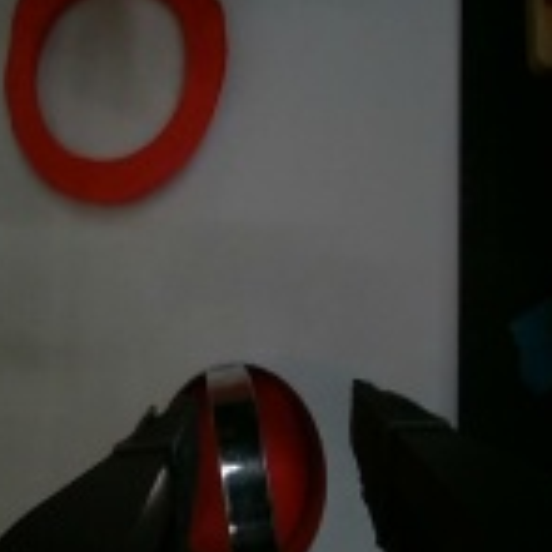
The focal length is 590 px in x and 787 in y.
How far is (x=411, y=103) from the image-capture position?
0.21 m

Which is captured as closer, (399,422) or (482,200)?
(399,422)

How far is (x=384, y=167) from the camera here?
0.21 metres

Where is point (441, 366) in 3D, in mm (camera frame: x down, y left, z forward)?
(24, -57, 205)

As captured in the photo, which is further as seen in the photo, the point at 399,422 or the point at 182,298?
the point at 182,298

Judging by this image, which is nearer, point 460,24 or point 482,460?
point 482,460

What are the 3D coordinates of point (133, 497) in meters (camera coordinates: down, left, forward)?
(0.027, 0.023, 0.092)

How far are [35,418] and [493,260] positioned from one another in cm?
16.3

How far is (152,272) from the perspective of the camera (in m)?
0.20

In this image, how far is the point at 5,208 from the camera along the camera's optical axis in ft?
0.64

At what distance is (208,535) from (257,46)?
12.4cm

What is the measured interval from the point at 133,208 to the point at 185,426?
0.291 feet

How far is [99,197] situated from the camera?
19.5cm

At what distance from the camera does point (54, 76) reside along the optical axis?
20.0 centimetres

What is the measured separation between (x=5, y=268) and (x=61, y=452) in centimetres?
5.0

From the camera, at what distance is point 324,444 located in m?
0.20

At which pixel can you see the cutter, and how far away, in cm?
(253,512), 13.4 cm

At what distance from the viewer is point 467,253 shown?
8.32 inches
